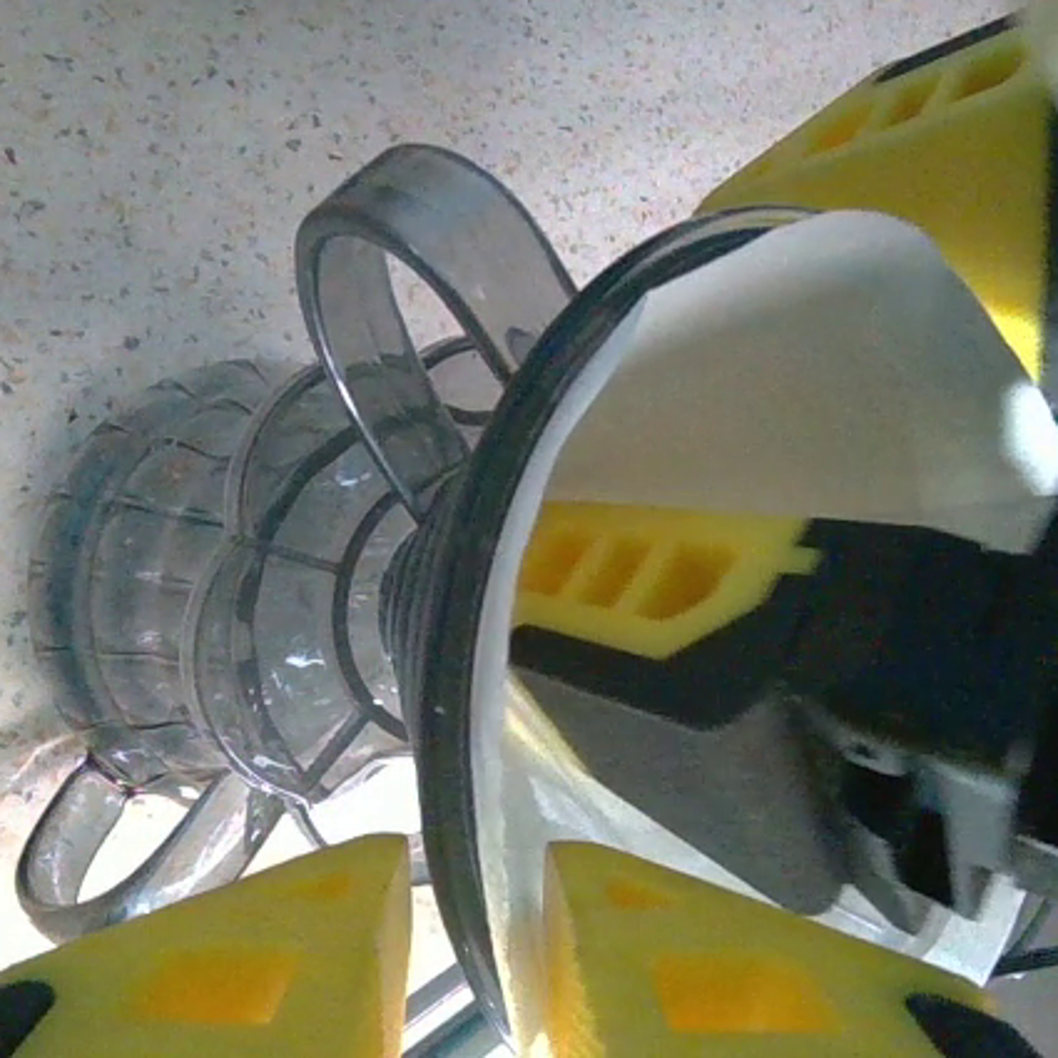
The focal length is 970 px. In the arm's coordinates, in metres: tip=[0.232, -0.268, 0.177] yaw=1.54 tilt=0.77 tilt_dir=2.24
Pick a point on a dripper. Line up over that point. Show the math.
Dripper: pixel (240, 611)
Spot straight below the gripper: (476, 889)
Gap right in the picture ≈ 0.005 m, ignoring height (the point only appears left of the landing spot because of the viewpoint)
Gap up in the picture ≈ 0.021 m
Picture right, in the arm's axes = (cos(yaw), sin(yaw)) = (cos(1.54), sin(1.54)) = (0.031, 1.000)
Picture up, in the arm's axes = (-sin(yaw), cos(yaw)) = (-1.000, 0.031)
Move = gap right * picture right + gap up * picture up = 0.005 * (0.031, 1.000) + 0.021 * (-1.000, 0.031) = (-0.021, 0.006) m
Goal = tip + move = (0.232, -0.268) + (-0.021, 0.006) = (0.211, -0.262) m
Distance to move = sqrt((-0.021)^2 + 0.006^2) = 0.022 m
Lined up already (within 0.02 m)? 0.022 >= 0.02, so no
